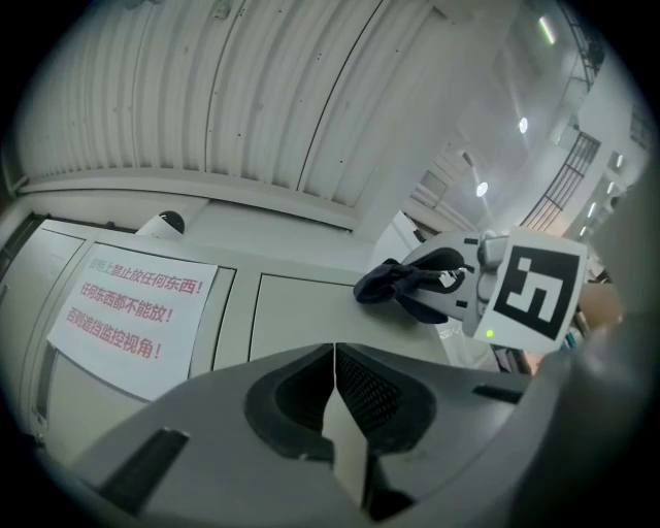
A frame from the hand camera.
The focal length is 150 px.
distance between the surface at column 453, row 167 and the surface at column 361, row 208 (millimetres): 3733
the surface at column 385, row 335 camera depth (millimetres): 190
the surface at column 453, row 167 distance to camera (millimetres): 2843
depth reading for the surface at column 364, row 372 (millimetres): 72
